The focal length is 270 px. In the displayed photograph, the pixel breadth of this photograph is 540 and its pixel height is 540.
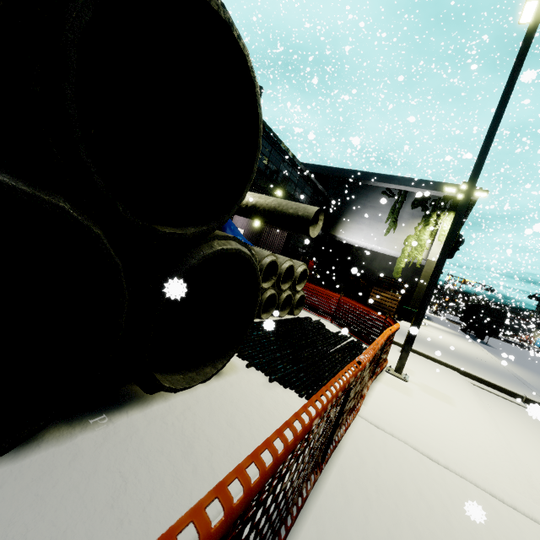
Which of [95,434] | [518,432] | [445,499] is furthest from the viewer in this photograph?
[518,432]

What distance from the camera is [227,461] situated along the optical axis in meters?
2.44

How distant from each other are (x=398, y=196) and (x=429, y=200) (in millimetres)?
2254

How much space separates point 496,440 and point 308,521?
16.4 feet

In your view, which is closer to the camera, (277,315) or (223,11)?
(223,11)

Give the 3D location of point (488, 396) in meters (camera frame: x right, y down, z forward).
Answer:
(6.59, 3.81, 8.16)

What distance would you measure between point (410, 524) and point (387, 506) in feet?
0.62

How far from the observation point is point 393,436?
11.6ft

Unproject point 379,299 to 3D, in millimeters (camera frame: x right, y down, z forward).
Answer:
(7866, 2156, 19438)

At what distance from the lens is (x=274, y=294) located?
7.77 m

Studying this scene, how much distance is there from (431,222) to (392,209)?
307 cm

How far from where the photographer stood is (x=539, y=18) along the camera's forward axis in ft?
19.7

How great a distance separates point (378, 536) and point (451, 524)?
35.8 inches

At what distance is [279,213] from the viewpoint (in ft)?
32.1

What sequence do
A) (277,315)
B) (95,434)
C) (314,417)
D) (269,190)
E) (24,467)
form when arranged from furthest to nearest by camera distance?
(269,190) → (277,315) → (95,434) → (24,467) → (314,417)

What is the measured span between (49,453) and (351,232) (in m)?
24.3

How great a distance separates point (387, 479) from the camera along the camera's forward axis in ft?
8.83

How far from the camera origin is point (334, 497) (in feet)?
7.46

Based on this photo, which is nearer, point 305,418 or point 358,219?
point 305,418

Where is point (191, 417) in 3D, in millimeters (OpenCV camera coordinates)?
(-823, 1553, 2848)

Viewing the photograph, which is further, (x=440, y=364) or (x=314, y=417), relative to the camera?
(x=440, y=364)

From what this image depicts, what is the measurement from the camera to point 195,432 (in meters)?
2.66

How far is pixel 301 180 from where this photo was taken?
1866 centimetres
